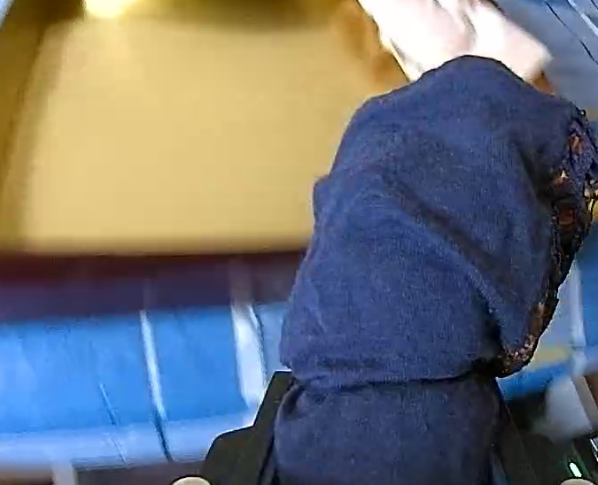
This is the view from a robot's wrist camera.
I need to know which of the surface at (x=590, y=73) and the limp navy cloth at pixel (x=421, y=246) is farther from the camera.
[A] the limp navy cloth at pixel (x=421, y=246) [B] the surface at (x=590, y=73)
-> [B] the surface at (x=590, y=73)
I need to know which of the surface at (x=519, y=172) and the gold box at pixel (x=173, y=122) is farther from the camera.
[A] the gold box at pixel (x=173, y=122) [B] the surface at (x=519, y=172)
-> [A] the gold box at pixel (x=173, y=122)
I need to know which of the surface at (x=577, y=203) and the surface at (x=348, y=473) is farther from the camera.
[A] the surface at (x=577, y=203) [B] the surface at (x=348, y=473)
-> [A] the surface at (x=577, y=203)
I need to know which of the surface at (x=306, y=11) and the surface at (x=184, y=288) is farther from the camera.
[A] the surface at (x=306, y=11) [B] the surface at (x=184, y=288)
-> [A] the surface at (x=306, y=11)
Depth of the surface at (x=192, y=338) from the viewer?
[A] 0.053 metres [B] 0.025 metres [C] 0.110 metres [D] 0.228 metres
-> [D] 0.228 metres
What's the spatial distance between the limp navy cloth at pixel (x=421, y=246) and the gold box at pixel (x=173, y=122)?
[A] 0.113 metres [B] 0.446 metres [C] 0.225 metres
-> [C] 0.225 metres
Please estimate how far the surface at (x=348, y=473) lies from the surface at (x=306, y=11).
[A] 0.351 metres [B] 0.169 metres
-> [A] 0.351 metres
